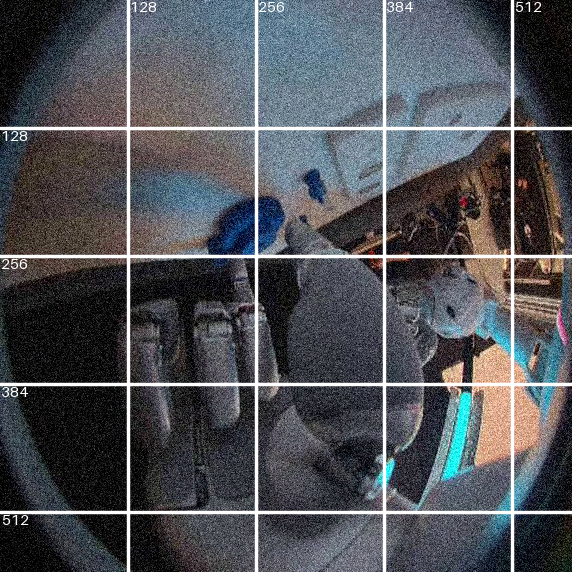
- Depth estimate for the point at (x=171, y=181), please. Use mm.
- Approx. 66 millimetres.
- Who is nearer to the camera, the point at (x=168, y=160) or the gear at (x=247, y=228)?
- The point at (x=168, y=160).
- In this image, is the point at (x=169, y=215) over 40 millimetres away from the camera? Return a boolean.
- True
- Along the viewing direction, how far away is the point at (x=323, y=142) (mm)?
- Approx. 83 millimetres.
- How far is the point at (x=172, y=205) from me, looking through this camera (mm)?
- Approx. 82 millimetres.
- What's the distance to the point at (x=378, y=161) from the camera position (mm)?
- Approx. 102 millimetres.
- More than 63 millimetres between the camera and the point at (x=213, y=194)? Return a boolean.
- True
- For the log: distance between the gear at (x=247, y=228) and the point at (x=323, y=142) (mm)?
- Approx. 78 millimetres.
